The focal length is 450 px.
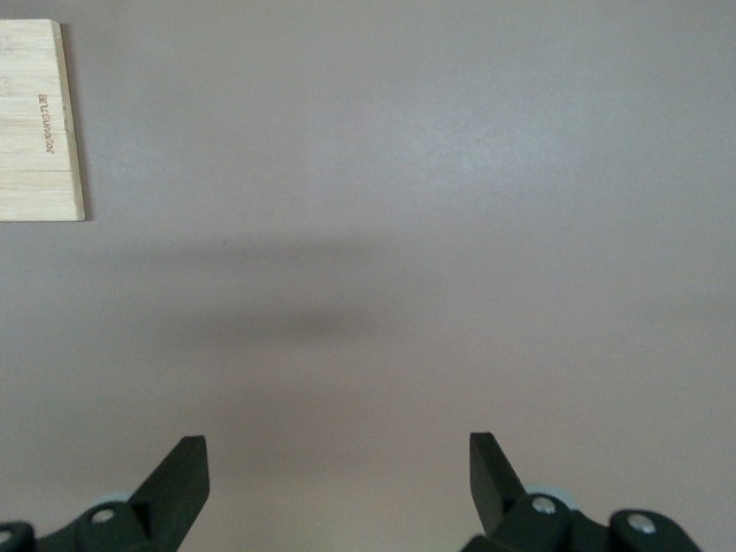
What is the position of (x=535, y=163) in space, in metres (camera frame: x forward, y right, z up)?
(0.539, 0.200, 0.139)

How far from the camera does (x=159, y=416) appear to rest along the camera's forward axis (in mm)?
630

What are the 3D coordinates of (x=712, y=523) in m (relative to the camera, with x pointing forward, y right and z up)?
(0.614, 0.474, -0.342)

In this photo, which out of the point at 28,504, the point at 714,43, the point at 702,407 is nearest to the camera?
the point at 714,43

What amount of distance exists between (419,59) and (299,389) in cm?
44.9

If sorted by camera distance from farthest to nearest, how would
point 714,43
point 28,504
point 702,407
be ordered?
point 28,504 > point 702,407 > point 714,43

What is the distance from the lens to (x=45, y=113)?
0.551m

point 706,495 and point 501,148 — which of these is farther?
point 706,495

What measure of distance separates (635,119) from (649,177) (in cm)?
7.2

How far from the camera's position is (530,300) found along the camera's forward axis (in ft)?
1.873

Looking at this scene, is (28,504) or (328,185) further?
(28,504)

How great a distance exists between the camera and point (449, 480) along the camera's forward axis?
62.4cm

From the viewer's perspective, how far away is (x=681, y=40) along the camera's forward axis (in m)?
0.503

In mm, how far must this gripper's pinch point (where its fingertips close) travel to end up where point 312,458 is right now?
510

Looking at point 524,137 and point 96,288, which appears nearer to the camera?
point 524,137

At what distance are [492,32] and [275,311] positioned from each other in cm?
43.2

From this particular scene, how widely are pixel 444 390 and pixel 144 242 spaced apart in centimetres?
44.6

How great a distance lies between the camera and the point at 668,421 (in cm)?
59.0

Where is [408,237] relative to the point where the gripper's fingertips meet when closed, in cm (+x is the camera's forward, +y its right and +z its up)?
(40.0, 5.9, 11.1)

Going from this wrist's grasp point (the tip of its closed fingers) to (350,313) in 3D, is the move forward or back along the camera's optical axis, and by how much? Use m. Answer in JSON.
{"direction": "forward", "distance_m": 0.424}

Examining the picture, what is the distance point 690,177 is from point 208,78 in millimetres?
597

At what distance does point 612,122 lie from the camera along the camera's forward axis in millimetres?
524

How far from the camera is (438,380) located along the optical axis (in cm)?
59.8

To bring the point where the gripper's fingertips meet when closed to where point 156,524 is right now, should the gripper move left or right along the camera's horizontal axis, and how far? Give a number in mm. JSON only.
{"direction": "left", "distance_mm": 46}

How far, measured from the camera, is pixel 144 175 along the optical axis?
568 millimetres

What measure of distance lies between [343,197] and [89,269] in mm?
359

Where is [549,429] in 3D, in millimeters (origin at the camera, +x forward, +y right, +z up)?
(602, 242, -206)
